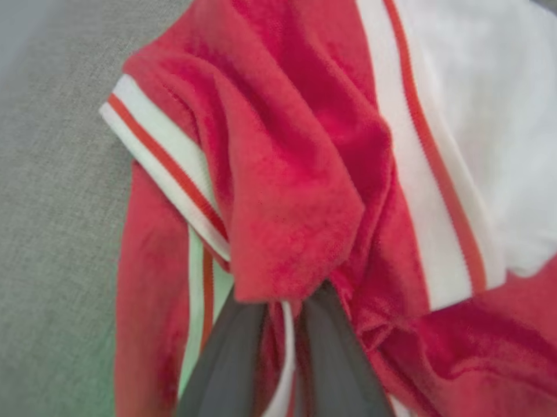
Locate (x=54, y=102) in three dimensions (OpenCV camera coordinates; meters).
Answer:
(-0.124, -0.059, 0.155)

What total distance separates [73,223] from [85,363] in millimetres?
61

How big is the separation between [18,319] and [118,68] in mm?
133

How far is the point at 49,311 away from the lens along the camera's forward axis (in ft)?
0.405

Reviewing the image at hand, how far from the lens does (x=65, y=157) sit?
0.146 metres

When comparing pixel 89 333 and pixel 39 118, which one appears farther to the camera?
pixel 39 118

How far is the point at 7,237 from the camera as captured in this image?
136mm

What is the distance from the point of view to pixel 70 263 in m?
0.129

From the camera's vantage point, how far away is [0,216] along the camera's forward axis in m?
0.140

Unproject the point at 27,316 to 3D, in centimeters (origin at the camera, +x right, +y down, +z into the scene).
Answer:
(-10.9, 4.7, 12.4)

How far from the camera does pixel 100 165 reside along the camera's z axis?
0.465 ft

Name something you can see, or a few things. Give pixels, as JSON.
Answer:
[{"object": "shirt", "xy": [323, 173]}]

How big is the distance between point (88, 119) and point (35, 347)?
0.110 metres

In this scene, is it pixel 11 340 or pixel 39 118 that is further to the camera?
pixel 39 118

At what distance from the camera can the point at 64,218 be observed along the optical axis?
136 mm

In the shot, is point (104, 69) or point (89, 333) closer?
point (89, 333)

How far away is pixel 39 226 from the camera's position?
136mm
